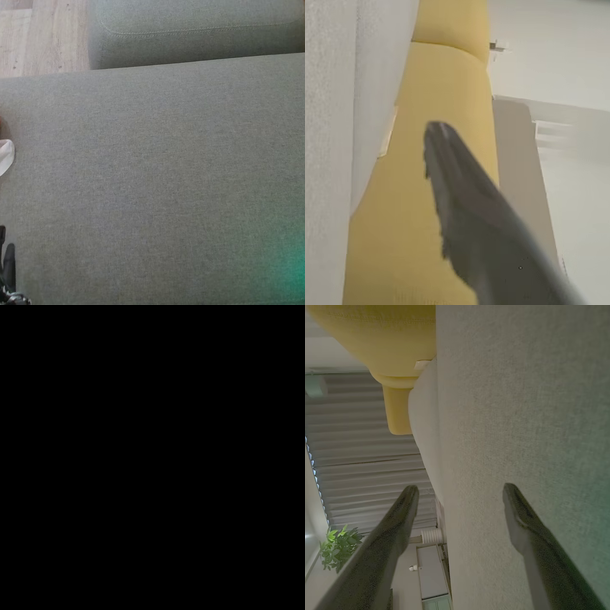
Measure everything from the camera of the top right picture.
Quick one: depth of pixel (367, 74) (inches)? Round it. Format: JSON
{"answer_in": 29}

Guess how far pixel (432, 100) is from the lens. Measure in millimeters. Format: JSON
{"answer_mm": 1477}

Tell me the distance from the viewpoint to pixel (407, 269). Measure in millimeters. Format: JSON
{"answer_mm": 952}

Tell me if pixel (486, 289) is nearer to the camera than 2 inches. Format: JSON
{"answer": false}

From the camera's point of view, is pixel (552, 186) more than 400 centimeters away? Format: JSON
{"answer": false}

